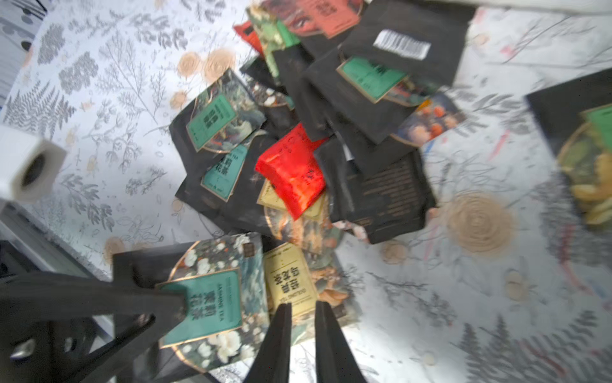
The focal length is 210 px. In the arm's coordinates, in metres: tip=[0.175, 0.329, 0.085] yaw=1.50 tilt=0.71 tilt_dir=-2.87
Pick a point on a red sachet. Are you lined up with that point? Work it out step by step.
Red sachet: at (287, 165)
Going straight down, the gripper lands at: (329, 283)
Error right in the picture ≈ -0.027 m
Error up in the picture ≈ 0.080 m
Picture right, in the arm's axes = (cos(yaw), sin(yaw)) = (cos(1.50), sin(1.50)) = (0.071, 0.997)
Picture up, in the arm's axes = (-sin(yaw), cos(yaw)) = (-0.997, 0.071)
Move = error right * picture right + error up * picture up = -0.027 * (0.071, 0.997) + 0.080 * (-0.997, 0.071) = (-0.082, -0.021) m
Target = tip + move = (0.175, 0.329) + (-0.082, -0.021) = (0.093, 0.308) m
Length of the move = sqrt((-0.082)^2 + (-0.021)^2) = 0.085 m
Lined up (within 0.02 m)? 0.085 >= 0.02, so no
